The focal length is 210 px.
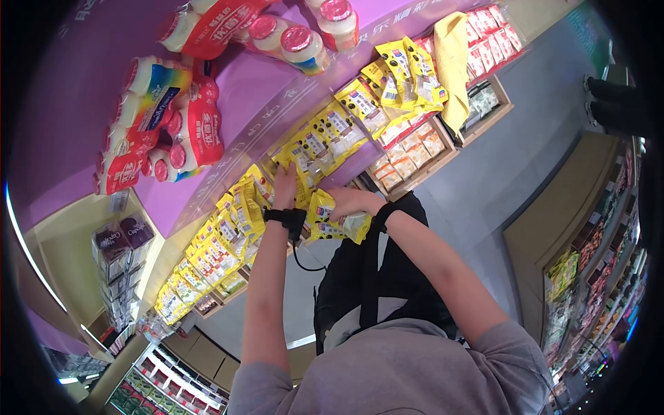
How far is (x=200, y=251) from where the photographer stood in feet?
2.02

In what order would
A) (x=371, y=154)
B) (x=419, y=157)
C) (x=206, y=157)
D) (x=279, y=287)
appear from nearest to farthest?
(x=206, y=157) < (x=279, y=287) < (x=371, y=154) < (x=419, y=157)

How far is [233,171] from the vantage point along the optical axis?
0.52 metres

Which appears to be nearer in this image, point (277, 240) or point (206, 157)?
point (206, 157)

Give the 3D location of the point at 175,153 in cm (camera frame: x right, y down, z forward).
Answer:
(-19.6, -6.1, 20.9)

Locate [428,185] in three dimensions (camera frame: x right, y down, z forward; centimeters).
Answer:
(53.9, -9.3, 109.6)

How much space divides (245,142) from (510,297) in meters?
2.02

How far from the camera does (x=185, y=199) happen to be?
12.93 inches

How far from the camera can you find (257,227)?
49.4cm

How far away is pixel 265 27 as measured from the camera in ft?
0.51

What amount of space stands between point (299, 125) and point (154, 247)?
0.51m

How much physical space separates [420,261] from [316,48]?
13.05 inches

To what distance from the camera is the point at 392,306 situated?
0.35 meters

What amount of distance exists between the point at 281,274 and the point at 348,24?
380 millimetres

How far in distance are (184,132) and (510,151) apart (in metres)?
1.44

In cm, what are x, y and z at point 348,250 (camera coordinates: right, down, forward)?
(4.5, 13.5, 58.2)

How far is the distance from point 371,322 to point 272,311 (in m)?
0.17

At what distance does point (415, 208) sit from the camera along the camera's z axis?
2.278 feet

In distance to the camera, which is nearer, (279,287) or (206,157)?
(206,157)

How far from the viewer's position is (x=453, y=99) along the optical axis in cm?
36.7

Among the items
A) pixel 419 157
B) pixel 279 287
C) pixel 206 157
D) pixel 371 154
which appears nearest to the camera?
pixel 206 157

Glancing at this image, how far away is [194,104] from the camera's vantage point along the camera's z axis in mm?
214
